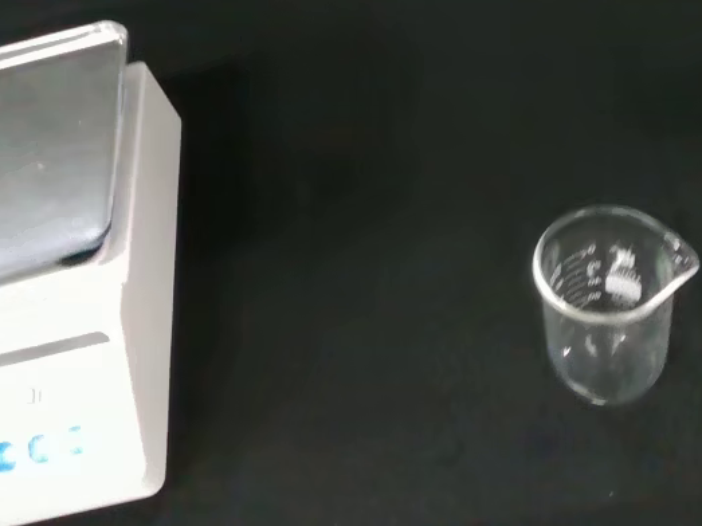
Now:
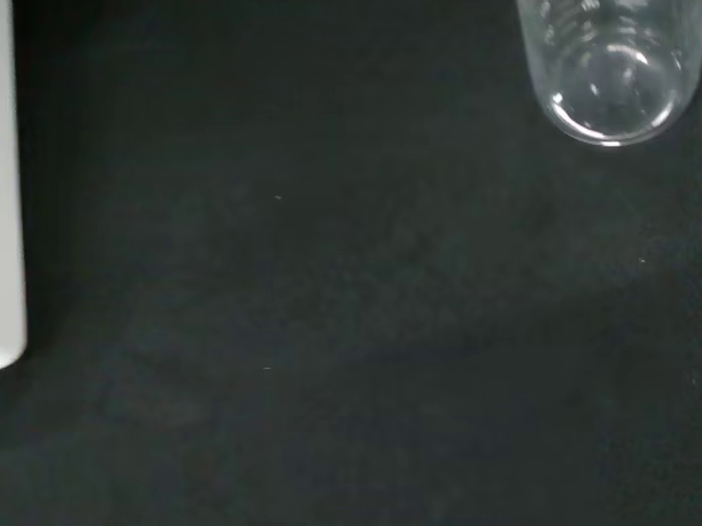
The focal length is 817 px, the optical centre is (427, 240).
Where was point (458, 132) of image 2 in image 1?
[492, 372]
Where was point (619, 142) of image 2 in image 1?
[604, 403]
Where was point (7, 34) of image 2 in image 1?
[176, 239]
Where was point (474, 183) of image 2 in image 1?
[499, 413]
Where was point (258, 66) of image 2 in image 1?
[355, 295]
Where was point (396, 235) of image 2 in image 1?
[439, 443]
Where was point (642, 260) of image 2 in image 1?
[609, 493]
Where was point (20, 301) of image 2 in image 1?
[164, 448]
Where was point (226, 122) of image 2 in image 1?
[327, 334]
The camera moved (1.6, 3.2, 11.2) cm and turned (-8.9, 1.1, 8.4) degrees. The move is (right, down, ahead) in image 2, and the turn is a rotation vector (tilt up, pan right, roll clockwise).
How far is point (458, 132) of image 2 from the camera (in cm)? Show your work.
In image 1: (492, 372)
Lens distortion: small
With the camera's turn undone = (492, 372) rotated by (8.9, -1.1, -8.4) degrees = (485, 235)
Disparity in y = 235 - 132 = 103 px
Pixels from centre = 235 - 240 = -5 px
Depth = (focal length * move down - pixels from centre * move ahead) / disparity = (817 * 3.2 - (-5) * 11.2) / 103 = (2614.4 - (-56)) / 103 = 2670.4 / 103 = 25.9 cm
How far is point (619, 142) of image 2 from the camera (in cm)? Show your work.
In image 1: (604, 403)
Lens distortion: small
With the camera's turn undone = (604, 403) rotated by (8.9, -1.1, -8.4) degrees = (597, 248)
Disparity in y = 248 - 142 = 106 px
Pixels from centre = 248 - 240 = 8 px
Depth = (focal length * move down - pixels from centre * move ahead) / disparity = (817 * 3.2 - 8 * 11.2) / 106 = (2614.4 - 89.6) / 106 = 2524.8 / 106 = 23.8 cm
